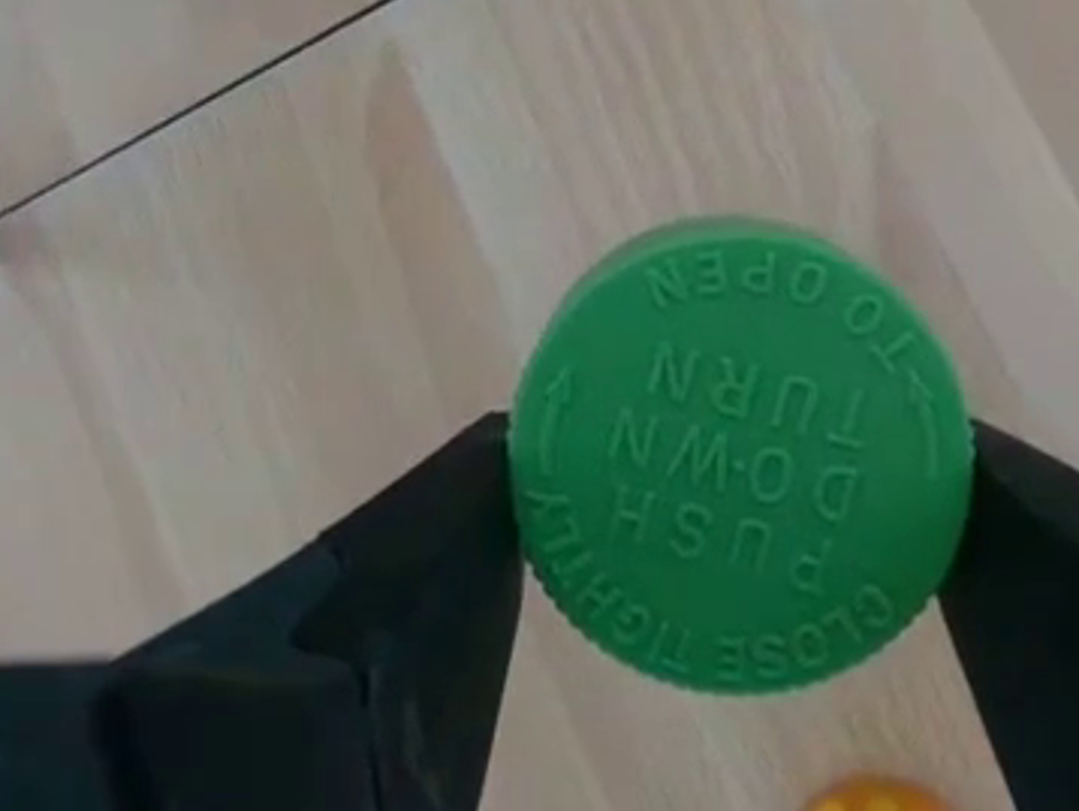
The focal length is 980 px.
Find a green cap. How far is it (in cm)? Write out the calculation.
Location: (742, 438)
Opposite edges: (535, 356), (948, 563)
Size in the image = sqrt((948 - 535)^2 + (563 - 356)^2) = 462 px
Physical size ≈ 4.4 cm
Distance = focal length * physical size / size in the image = 980 * 4.4 / 462 = 9.3 cm
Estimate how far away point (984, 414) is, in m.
0.194
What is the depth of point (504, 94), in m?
0.214
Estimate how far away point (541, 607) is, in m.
0.204
